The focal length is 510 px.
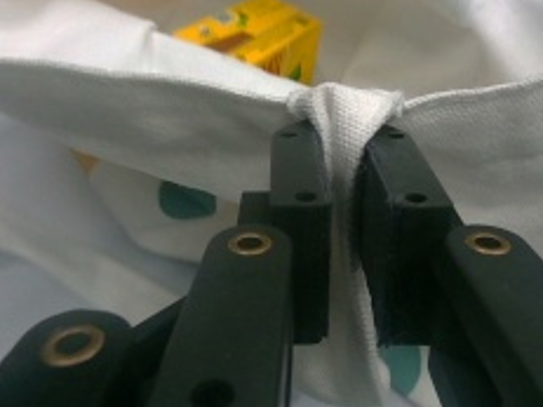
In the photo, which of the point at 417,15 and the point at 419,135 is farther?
the point at 417,15

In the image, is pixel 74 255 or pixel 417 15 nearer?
pixel 417 15

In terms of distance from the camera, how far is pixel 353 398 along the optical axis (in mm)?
132

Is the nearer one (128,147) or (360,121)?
(360,121)

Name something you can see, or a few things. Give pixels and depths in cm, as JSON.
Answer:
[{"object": "yellow carton", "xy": [259, 31], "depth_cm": 23.4}]

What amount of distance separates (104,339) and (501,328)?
1.87 inches

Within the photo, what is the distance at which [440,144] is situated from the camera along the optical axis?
13.7cm

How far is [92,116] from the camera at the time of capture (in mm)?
156

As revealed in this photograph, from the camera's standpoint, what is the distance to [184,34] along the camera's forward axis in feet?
0.74

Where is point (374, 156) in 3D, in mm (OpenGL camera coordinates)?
(21, 9, -100)

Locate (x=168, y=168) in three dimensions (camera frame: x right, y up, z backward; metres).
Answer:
(-0.033, 0.012, -0.167)

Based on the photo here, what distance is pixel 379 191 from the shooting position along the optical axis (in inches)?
3.62

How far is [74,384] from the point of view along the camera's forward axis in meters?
0.06

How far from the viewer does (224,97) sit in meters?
0.13

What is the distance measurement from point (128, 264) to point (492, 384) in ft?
0.77

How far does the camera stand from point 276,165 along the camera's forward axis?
0.317ft

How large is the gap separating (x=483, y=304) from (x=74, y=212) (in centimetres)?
26.9

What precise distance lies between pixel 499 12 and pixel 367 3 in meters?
0.07
